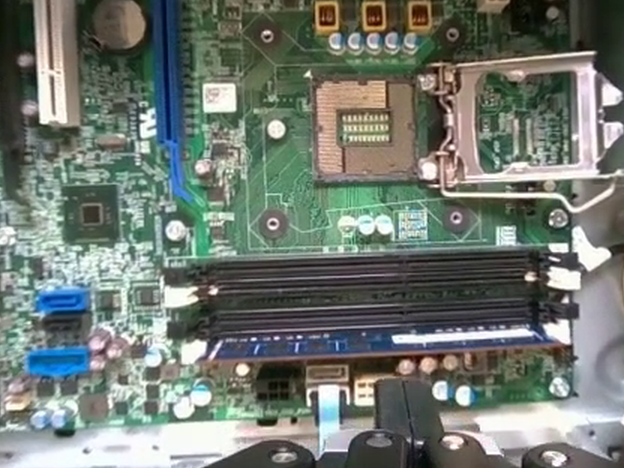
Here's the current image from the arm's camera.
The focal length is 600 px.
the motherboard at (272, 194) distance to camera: 241 millimetres
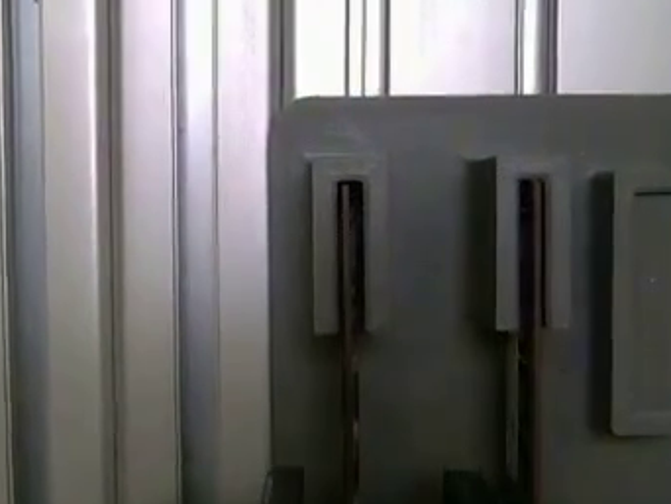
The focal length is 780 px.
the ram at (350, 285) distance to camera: 152 millimetres
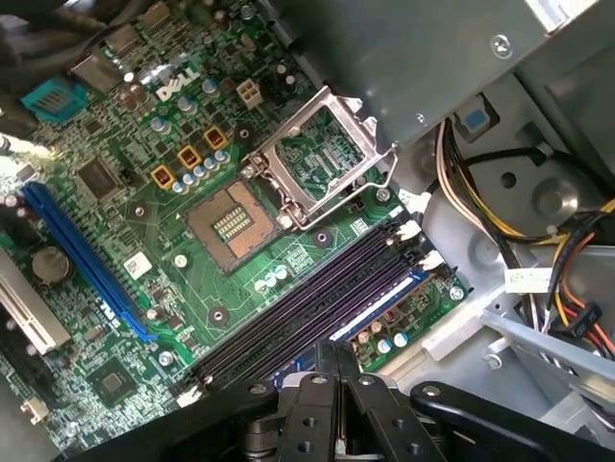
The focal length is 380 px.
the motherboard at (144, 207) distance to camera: 217 millimetres
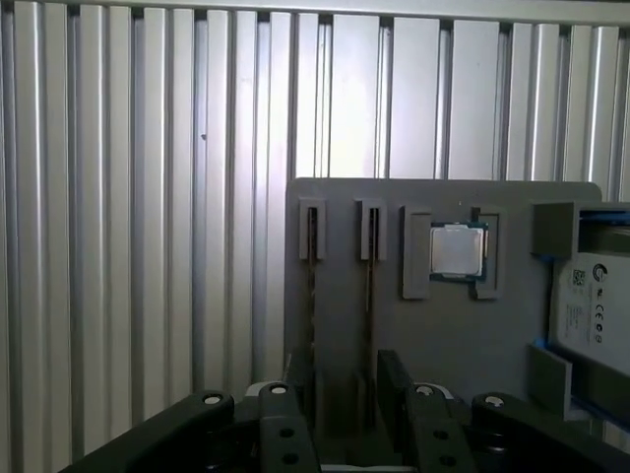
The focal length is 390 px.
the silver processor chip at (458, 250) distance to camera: 241 millimetres
